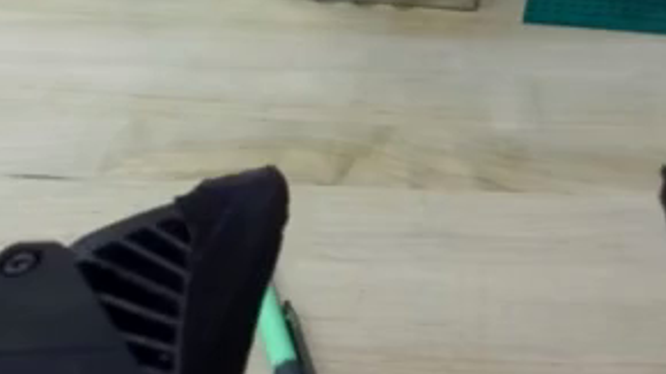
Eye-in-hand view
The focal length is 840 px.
Question: The point at (644, 359) is how far from the camera, in inches? No need to be exact. Don't use digits.
Answer: Thirteen inches.

Question: The point at (448, 230) is how far from the camera, in inches? No need to be exact. Don't use digits.
Answer: Fifteen inches.

Question: The point at (102, 343) is how far from the camera, in inches? No need to be exact. Don't use digits.
Answer: Five inches.

Question: The point at (641, 191) is how far from the camera, in inches? No need to be exact. Don't use digits.
Answer: Fifteen inches.

